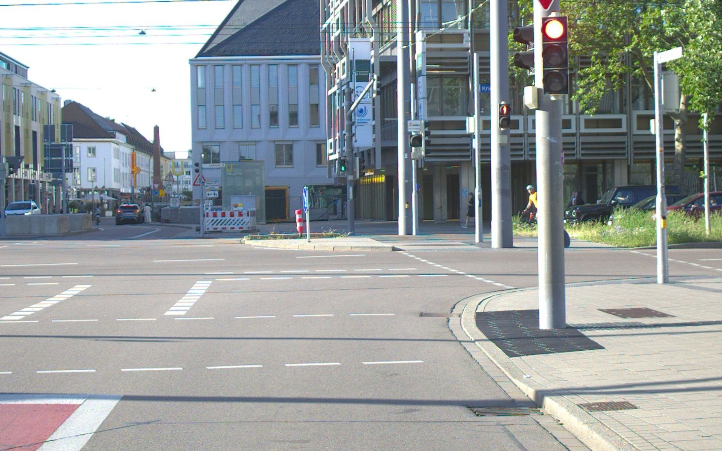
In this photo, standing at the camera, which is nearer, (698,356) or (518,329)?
(698,356)

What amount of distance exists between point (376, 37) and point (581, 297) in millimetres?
56811

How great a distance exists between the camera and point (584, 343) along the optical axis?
1444 centimetres

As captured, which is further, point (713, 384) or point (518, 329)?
point (518, 329)

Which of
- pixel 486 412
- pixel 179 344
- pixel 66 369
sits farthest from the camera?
pixel 179 344

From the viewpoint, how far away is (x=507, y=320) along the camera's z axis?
57.6 feet

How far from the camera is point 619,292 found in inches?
848

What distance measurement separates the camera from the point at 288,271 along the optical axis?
2757 centimetres

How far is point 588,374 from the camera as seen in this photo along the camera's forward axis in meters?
12.2

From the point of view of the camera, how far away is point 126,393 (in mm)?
11361

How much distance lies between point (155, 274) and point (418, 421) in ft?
56.4

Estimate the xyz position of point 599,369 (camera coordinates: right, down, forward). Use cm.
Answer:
(197, 118, 1245)

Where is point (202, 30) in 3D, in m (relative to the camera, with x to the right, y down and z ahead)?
(-4.04, -4.92, 38.34)

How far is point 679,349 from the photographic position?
1359 cm

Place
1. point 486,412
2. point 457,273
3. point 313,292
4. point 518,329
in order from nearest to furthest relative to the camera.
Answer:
point 486,412
point 518,329
point 313,292
point 457,273

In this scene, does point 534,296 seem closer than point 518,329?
No

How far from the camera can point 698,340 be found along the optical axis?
14308 millimetres

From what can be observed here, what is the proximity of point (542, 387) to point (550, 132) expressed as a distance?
59909mm

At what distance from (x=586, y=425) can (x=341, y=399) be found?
2.16 m

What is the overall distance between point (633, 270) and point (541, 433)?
18681 mm

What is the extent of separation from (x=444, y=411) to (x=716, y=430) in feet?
7.14

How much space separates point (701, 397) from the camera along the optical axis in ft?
34.2

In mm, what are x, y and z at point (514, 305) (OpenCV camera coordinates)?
(1974, 1026, 19418)
